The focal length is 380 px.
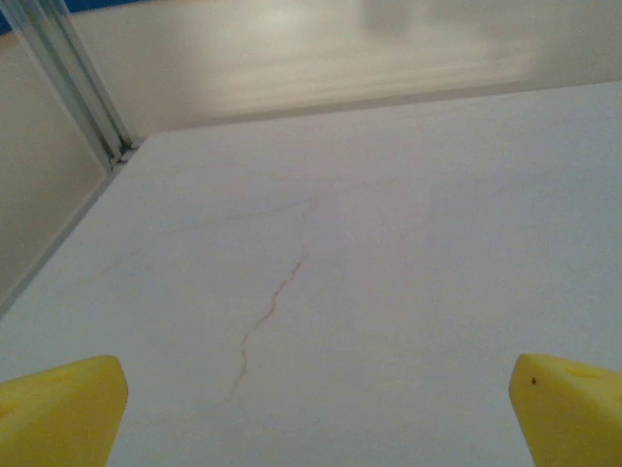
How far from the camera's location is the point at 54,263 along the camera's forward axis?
300 mm

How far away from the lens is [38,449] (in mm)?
70

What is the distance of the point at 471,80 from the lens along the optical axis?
409 millimetres

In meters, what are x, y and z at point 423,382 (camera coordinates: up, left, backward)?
(-0.072, -0.054, -0.183)

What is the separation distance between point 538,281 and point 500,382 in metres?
0.070

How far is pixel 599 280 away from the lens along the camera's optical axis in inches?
8.25

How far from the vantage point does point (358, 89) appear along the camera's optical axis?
1.397 feet

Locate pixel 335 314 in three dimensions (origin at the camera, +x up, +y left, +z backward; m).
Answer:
(-0.047, -0.014, -0.221)

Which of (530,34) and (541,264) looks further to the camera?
(530,34)

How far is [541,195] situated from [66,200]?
0.459m

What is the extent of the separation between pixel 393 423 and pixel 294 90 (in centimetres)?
36.4

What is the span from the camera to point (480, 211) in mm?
266

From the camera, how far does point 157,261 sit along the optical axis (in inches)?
11.07

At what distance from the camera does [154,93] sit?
44.9cm

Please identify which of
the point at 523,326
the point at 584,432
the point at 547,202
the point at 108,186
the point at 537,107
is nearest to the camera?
the point at 584,432

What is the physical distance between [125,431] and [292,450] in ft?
0.281

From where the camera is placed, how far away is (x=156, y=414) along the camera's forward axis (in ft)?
0.630

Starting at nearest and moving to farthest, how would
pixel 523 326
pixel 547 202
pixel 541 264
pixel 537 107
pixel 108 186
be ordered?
pixel 523 326
pixel 541 264
pixel 547 202
pixel 537 107
pixel 108 186

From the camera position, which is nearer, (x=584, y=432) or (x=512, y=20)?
(x=584, y=432)

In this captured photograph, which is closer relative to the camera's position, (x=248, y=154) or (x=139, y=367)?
(x=139, y=367)

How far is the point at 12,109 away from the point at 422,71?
41.2 cm

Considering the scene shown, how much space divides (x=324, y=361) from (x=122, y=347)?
12.3cm

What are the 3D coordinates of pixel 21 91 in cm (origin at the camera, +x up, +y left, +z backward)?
(14.0, 28.7, -37.5)
